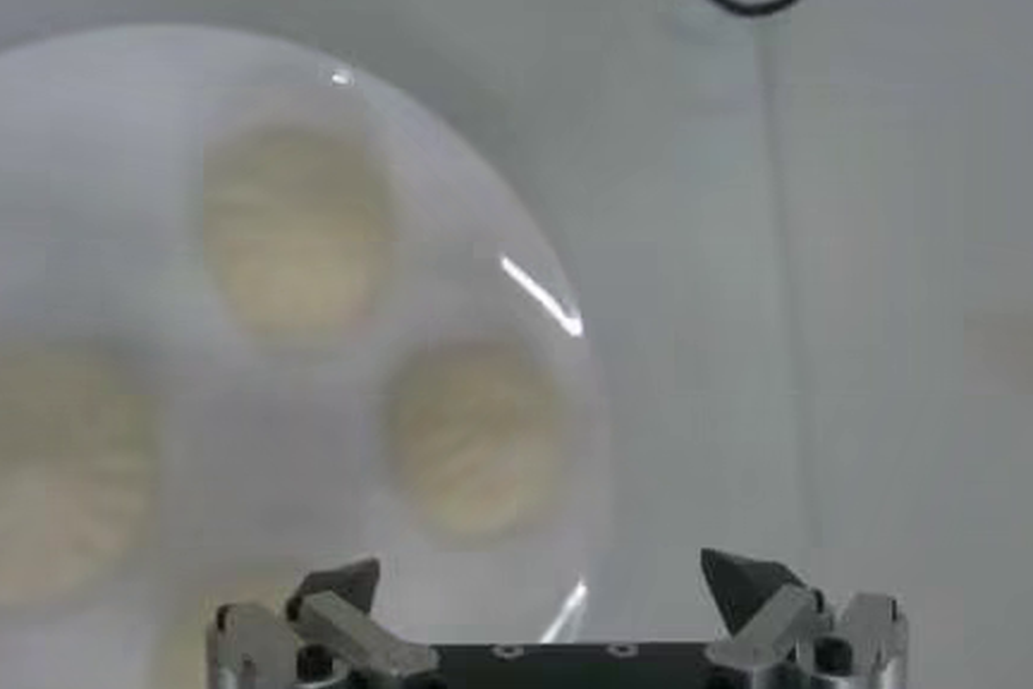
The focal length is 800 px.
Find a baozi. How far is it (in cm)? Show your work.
Pixel: (477, 431)
Edges: (468, 346), (484, 539)
Apparent size = √((484 − 468)² + (539 − 346)²) = 194 px
Physical size ≈ 8.4 cm
Distance = focal length × physical size ÷ apparent size = 800 × 8.4 ÷ 194 = 34.6 cm
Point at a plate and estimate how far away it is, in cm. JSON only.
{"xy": [29, 199], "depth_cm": 26.0}
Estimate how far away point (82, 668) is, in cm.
25.8
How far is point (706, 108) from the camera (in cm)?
44.7
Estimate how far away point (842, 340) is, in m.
0.49
